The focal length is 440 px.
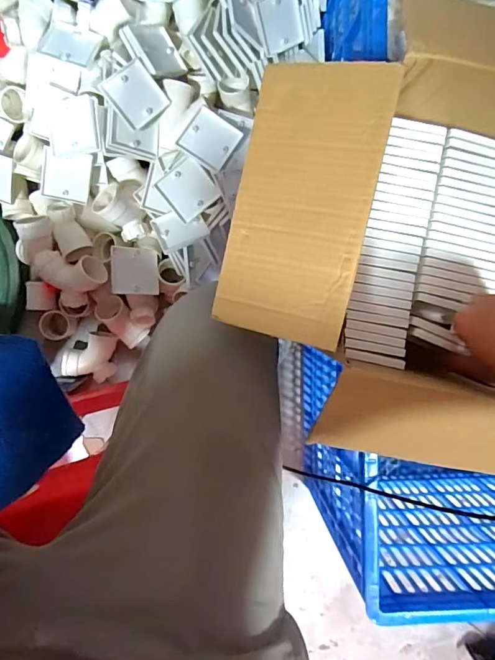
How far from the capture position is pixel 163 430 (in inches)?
15.01

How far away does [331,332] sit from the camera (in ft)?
1.15

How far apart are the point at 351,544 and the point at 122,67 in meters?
0.81

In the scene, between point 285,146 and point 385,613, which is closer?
point 285,146

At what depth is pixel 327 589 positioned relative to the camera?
986 mm

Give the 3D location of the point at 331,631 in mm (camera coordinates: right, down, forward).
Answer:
(188, 673, 990)

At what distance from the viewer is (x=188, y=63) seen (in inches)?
30.06

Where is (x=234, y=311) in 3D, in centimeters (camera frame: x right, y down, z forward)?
(-1.1, -1.6, 38.2)

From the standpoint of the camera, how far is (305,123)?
35.5 cm

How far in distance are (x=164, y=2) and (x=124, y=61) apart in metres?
0.14

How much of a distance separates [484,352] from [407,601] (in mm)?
395

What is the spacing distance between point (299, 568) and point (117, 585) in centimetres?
76.8

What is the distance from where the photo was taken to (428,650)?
100.1 centimetres

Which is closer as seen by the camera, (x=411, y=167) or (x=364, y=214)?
(x=364, y=214)

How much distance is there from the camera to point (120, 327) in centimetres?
84.4

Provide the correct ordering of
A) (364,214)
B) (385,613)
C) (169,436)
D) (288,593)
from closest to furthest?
(364,214), (169,436), (385,613), (288,593)

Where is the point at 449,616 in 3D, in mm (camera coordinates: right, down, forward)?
(255, 362, 560)

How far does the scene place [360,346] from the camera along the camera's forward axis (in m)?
0.45

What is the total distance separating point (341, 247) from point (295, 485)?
29.04 inches

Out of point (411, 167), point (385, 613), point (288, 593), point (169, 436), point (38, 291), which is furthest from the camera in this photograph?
point (288, 593)

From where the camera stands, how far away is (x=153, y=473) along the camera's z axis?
37.3 centimetres

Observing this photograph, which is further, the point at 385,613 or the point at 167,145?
the point at 167,145

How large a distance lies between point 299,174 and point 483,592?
603 millimetres
